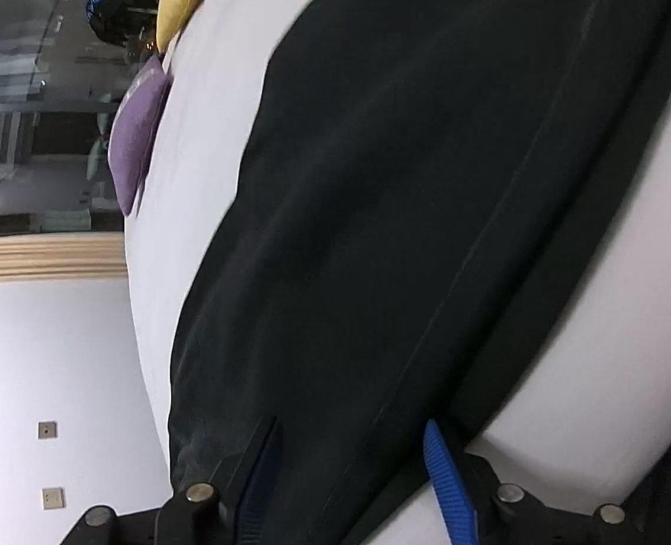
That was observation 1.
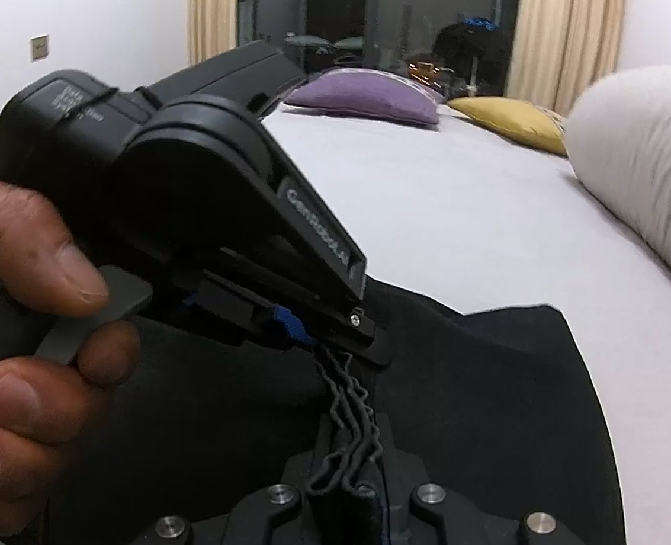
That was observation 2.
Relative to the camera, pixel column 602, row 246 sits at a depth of 15 inches.
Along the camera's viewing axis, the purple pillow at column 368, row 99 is 32 inches out.
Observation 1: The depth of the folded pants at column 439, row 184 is 5 inches.
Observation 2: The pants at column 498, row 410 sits 7 inches from the camera.
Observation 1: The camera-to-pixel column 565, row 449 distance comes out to 3 inches.
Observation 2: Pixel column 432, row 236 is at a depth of 14 inches.
